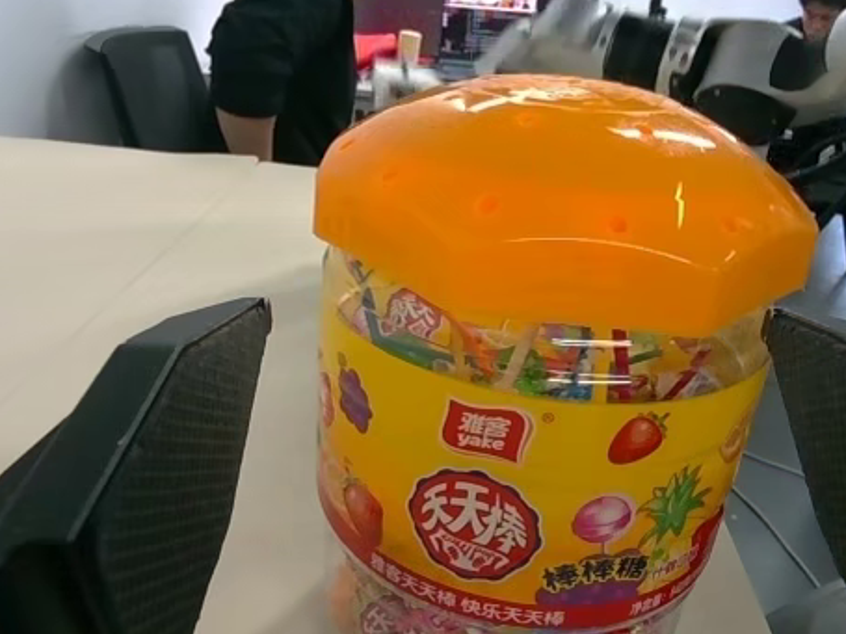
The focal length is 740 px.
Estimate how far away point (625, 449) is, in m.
0.165
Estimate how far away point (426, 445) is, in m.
0.174
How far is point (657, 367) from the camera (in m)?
0.161
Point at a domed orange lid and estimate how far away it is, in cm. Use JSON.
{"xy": [562, 183], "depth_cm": 15.7}
